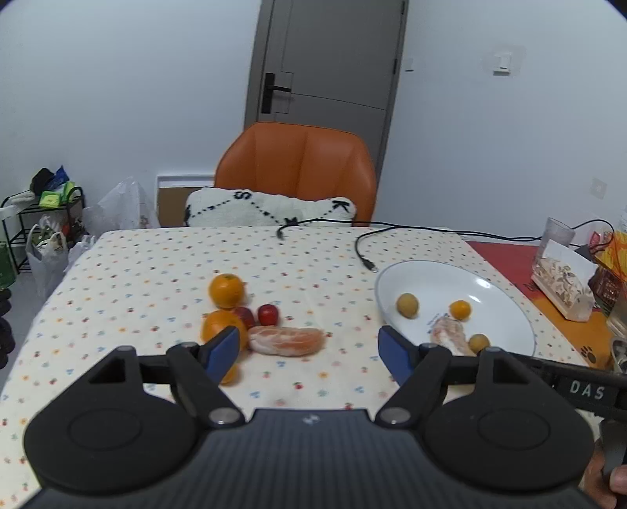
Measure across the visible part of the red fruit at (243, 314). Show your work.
True span ≈ 2.4 cm
Edges: (237, 307), (254, 326)
Span in pixels = sqrt((254 - 237)^2 + (326 - 307)^2) = 25 px
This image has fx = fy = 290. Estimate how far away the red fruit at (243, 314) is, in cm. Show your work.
Depth = focal length * true span / span in pixels = 290 * 2.4 / 25 = 27.8 cm
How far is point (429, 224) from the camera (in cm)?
135.7
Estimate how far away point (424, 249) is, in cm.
50.3
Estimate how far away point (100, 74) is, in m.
1.033
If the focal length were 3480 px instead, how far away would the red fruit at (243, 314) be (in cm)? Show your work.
Depth = focal length * true span / span in pixels = 3480 * 2.4 / 25 = 334.1 cm
